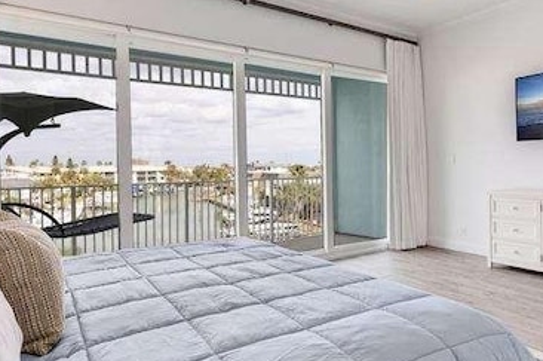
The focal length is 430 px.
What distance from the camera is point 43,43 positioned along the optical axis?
3.59 metres

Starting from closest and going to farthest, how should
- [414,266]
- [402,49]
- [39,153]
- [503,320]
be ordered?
[503,320] < [39,153] < [414,266] < [402,49]

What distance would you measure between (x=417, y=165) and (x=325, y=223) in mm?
1451

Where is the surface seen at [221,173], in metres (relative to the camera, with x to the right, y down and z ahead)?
(-0.48, -0.08, 4.47)

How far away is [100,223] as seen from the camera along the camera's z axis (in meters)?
4.03

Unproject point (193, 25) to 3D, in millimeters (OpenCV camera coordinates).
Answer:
(-678, -1383, 3947)

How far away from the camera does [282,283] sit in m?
1.72

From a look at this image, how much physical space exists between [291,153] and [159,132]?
4.98 ft

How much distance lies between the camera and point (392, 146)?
204 inches

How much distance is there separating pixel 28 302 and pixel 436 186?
196 inches

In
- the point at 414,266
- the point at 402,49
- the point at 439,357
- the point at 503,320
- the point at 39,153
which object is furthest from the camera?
the point at 402,49

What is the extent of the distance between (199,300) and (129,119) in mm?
2634

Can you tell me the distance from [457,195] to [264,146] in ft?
7.97

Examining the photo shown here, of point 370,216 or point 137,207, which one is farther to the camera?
point 370,216

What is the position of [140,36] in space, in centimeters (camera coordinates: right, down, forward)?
(-109, -122, 377)

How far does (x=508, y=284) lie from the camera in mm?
3649

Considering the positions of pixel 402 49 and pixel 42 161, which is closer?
pixel 42 161

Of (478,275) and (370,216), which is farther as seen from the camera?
(370,216)

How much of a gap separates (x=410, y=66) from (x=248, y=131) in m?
2.33

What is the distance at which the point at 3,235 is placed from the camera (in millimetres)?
1291

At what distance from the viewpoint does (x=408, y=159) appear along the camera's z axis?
525 centimetres

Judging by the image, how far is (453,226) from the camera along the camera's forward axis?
16.9 ft

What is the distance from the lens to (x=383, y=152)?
5364 mm
